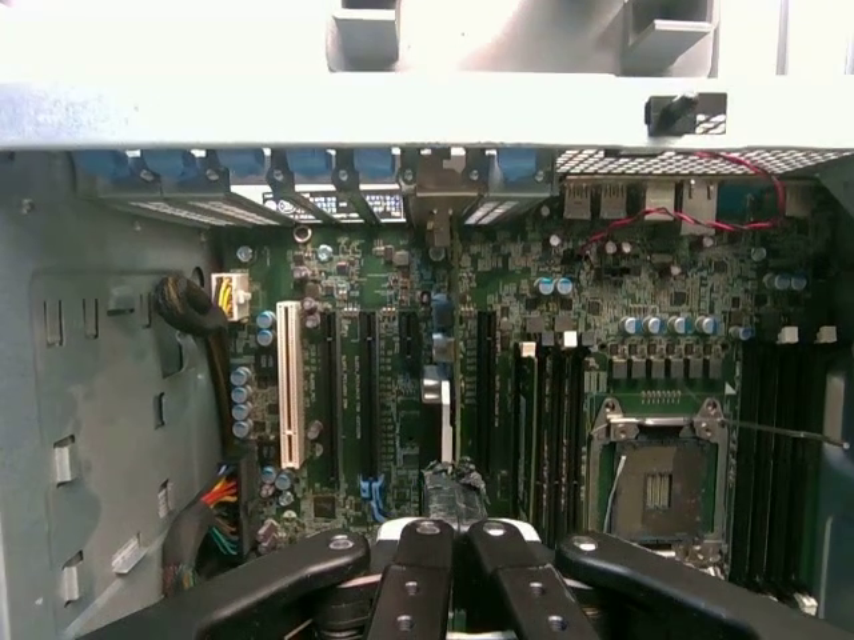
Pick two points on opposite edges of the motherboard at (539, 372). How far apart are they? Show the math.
True size ~ 27.6 cm
Edge pixels: (231, 349), (746, 388)
Size in pixels = sqrt((746 - 231)**2 + (388 - 349)**2) = 516 px
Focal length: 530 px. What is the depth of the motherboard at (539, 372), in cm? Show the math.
Depth = focal length * true size / size in pixels = 530 * 27.6 / 516 = 28.3 cm
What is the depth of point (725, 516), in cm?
28.7
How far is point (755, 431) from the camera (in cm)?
28.1
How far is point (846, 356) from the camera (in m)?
0.269
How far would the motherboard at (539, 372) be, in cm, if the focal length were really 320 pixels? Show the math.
Depth = focal length * true size / size in pixels = 320 * 27.6 / 516 = 17.1 cm
